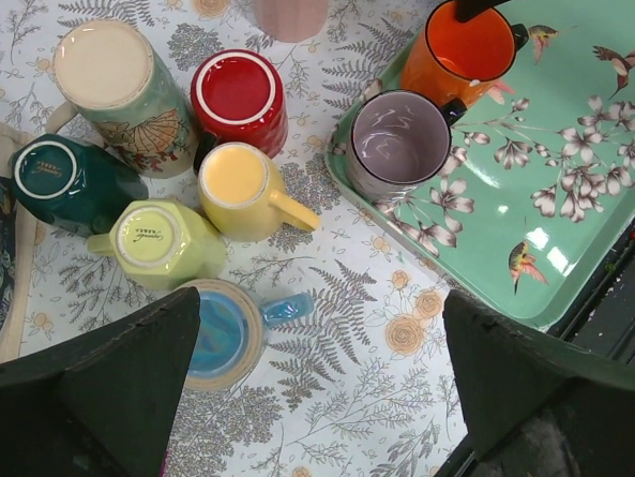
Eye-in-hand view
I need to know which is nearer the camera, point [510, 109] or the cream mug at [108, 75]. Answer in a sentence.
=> Between the cream mug at [108, 75] and point [510, 109], the nearer to the camera turns out to be the cream mug at [108, 75].
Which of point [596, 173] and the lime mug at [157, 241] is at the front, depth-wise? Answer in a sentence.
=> For point [596, 173] versus the lime mug at [157, 241], closer to the camera is the lime mug at [157, 241].
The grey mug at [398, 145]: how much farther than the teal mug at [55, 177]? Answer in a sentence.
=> The difference in camera distance, the grey mug at [398, 145] minus the teal mug at [55, 177], is 120 millimeters.
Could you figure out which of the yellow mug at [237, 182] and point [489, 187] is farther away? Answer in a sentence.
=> Between the yellow mug at [237, 182] and point [489, 187], the greater distance from the camera belongs to point [489, 187].
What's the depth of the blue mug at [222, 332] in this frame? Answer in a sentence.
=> Measured from the camera, the blue mug at [222, 332] is 309 millimeters away.
